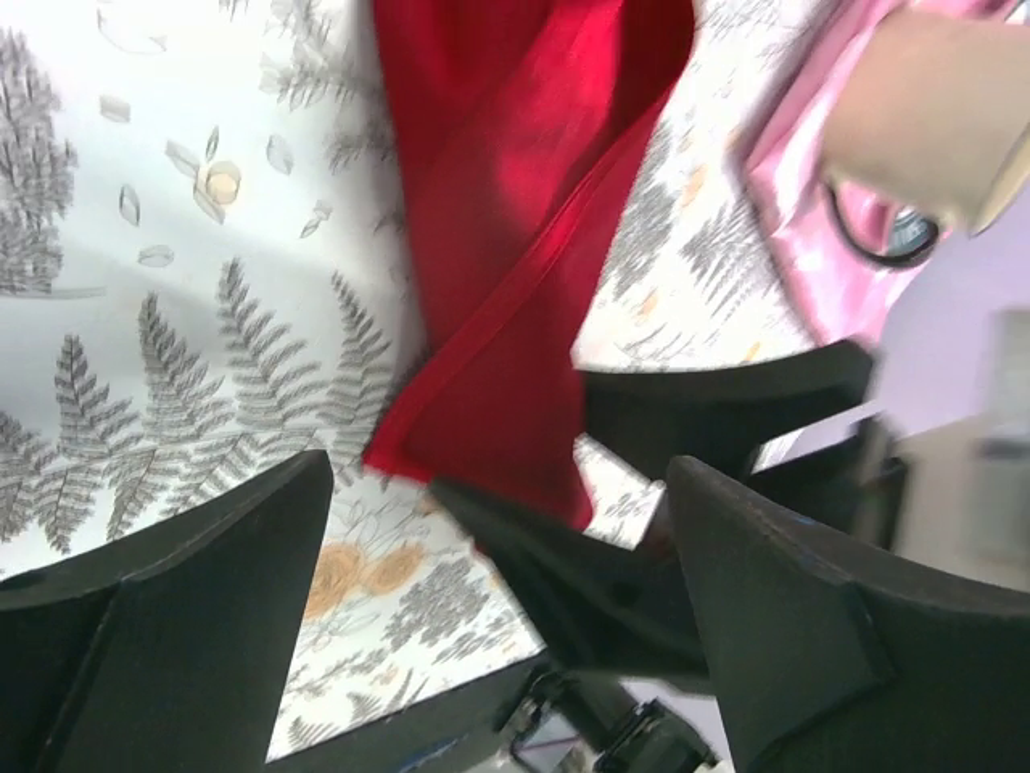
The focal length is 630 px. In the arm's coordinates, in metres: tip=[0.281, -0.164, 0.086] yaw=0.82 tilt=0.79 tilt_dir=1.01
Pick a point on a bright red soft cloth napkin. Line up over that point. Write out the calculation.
Bright red soft cloth napkin: at (527, 103)
Going straight down, the gripper lands at: (338, 343)
Offset right in the picture ≈ 0.047 m
Offset up in the picture ≈ 0.063 m
Picture right, in the arm's axes = (cos(yaw), sin(yaw)) = (cos(0.82), sin(0.82)) = (0.682, 0.731)
Picture up, in the arm's axes = (-sin(yaw), cos(yaw)) = (-0.731, 0.682)
Move = offset right · picture right + offset up · picture up = 0.047 · (0.682, 0.731) + 0.063 · (-0.731, 0.682) = (-0.014, 0.077) m
New position = tip + move = (0.281, -0.164) + (-0.014, 0.077) = (0.267, -0.087) m
Length of the move = √((-0.014)² + 0.077²) = 0.078 m
Lined up to begin with (within 0.02 m)? 0.078 ≥ 0.02, so no
